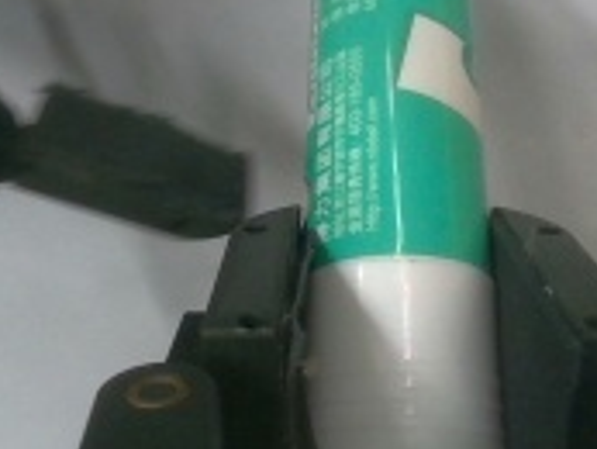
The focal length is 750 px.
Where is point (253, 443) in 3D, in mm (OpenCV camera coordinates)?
(-4, 21, 73)

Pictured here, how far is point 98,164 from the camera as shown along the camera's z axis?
4.93 inches

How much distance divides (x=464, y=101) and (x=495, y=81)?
10.3cm

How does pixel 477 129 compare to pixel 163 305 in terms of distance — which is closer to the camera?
pixel 477 129

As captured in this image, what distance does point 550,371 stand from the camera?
7.1cm

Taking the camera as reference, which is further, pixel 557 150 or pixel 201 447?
pixel 557 150

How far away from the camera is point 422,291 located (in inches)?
2.96

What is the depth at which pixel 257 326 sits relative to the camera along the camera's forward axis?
0.071 m

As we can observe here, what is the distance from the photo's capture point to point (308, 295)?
82mm

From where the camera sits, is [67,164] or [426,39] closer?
[426,39]

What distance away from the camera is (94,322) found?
7.52 inches

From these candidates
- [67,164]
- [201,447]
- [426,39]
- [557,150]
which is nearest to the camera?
[201,447]

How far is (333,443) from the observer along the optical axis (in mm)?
76

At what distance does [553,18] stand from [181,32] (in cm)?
9.9

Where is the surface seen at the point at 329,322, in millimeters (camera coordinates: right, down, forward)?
(3, 10, 78)

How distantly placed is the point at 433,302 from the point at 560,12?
0.439 ft

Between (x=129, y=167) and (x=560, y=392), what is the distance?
0.083 meters

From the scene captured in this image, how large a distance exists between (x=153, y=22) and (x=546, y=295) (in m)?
0.168

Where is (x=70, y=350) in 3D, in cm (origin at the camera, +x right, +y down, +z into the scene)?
(-5.7, 3.2, 19.0)

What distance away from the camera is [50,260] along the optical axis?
0.654 feet

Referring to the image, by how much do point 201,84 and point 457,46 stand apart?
0.407 ft

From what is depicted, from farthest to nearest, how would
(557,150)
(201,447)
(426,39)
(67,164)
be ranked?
(557,150) → (67,164) → (426,39) → (201,447)

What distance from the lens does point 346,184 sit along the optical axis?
0.081m
